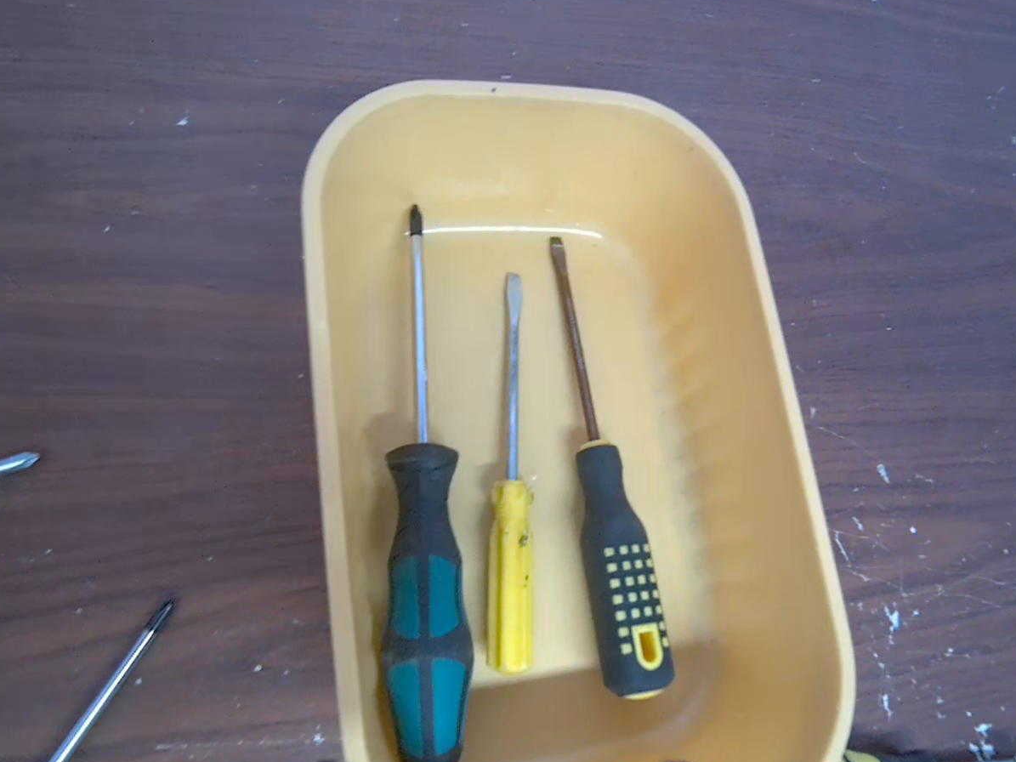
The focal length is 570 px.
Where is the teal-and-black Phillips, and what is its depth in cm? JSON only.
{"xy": [428, 603], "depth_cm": 19.6}
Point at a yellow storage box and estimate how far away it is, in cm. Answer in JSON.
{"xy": [730, 391], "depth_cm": 22.8}
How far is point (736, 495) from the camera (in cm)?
22.9
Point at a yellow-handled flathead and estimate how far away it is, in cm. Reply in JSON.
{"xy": [513, 575], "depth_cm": 21.8}
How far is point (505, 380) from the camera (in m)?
0.25
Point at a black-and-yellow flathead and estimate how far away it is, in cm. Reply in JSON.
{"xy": [624, 575], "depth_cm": 21.6}
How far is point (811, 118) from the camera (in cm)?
34.1
